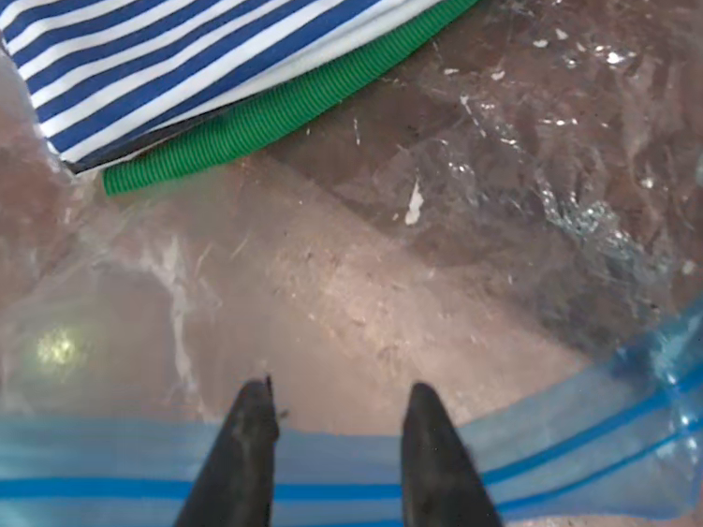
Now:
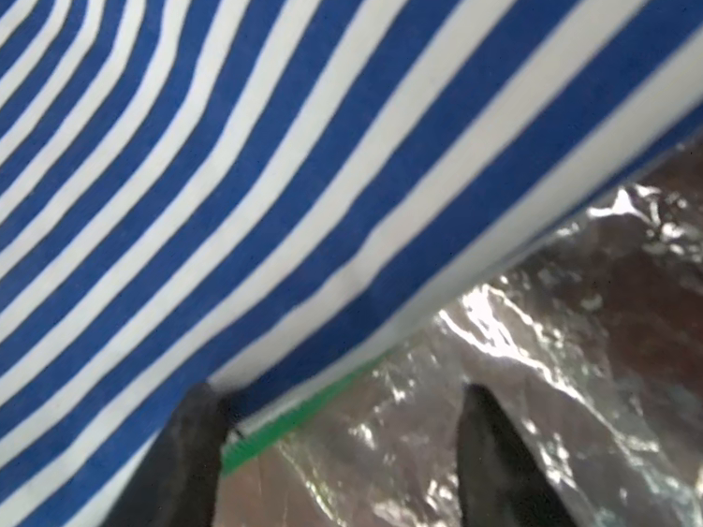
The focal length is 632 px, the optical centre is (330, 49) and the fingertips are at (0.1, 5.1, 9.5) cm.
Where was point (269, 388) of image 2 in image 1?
[319, 24]
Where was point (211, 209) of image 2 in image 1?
out of view
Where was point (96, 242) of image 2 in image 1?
out of view
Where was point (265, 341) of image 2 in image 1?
[323, 0]
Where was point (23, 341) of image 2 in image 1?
[150, 2]
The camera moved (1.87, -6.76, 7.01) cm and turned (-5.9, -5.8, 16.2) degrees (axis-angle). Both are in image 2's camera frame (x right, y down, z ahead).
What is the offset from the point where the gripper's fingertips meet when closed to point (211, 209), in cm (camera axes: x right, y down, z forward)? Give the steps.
Same point in image 1: out of view, so can't triangulate
Estimated depth ≈ 10.0 cm
Right of the camera = (x - centre x) × depth / focal length = (211 - 330) × 10.0 / 632 = -1.9 cm
Down from the camera = (y - centre y) × depth / focal length = (209 - 49) × 10.0 / 632 = 2.5 cm
From the fingertips = (right, down, depth) - fingertips = (-1.9, 2.5, 10.0) - (0.1, 5.1, 9.5) = (-2.0, -2.6, 0.5) cm
Between the fingers? no
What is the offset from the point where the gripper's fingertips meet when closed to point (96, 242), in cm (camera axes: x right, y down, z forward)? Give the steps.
Same point in image 1: out of view, so can't triangulate
Estimated depth ≈ 11.0 cm
Right of the camera ≈ -4.1 cm
Down from the camera ≈ 3.1 cm
From the fingertips = (right, down, depth) - fingertips = (-4.1, 3.1, 11.0) - (0.1, 5.1, 9.5) = (-4.2, -2.0, 1.5) cm
Between the fingers? no
